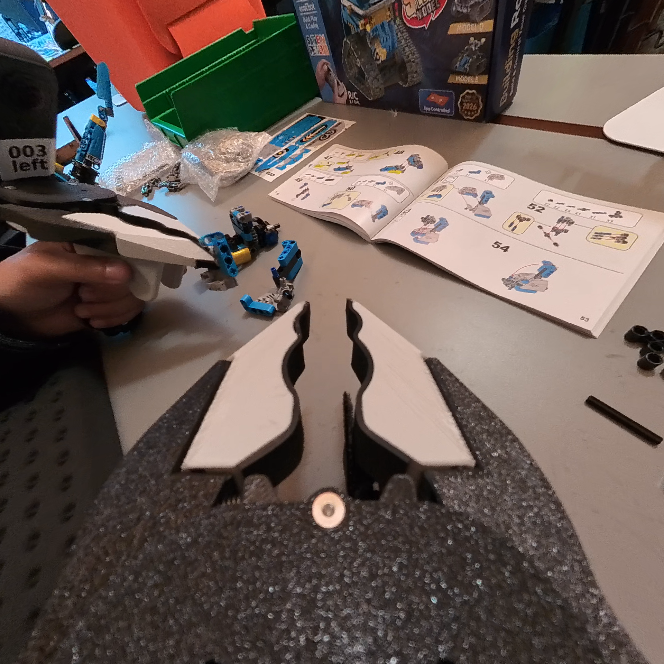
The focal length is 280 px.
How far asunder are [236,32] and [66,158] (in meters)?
0.71

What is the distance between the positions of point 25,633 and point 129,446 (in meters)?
0.10

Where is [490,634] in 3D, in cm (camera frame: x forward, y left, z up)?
(3.8, -2.2, -4.2)

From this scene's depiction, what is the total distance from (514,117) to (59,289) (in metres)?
0.49

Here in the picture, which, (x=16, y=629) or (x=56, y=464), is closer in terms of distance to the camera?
(x=16, y=629)

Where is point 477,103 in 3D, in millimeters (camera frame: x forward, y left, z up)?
(323, -169, 265)

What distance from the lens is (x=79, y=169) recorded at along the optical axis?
1.263 ft

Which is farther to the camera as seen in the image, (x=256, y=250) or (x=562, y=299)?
(x=256, y=250)

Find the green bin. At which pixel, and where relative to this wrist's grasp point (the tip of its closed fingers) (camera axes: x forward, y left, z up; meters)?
(230, 86), offset (0.279, 0.157, 0.365)

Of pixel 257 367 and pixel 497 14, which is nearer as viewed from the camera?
pixel 257 367

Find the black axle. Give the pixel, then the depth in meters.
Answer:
[623, 420], 0.143 meters

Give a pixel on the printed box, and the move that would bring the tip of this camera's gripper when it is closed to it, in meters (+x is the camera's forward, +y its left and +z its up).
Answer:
(413, 54), offset (0.181, -0.098, 0.318)

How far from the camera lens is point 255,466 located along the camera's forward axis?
0.211 feet

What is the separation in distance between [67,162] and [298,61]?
869 mm

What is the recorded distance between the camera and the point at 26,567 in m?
0.16

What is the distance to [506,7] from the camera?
25.1cm

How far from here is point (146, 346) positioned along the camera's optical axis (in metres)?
0.27

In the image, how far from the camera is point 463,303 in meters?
0.21

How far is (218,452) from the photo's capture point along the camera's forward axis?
0.07 m

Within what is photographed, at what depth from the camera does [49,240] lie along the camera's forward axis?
183 mm
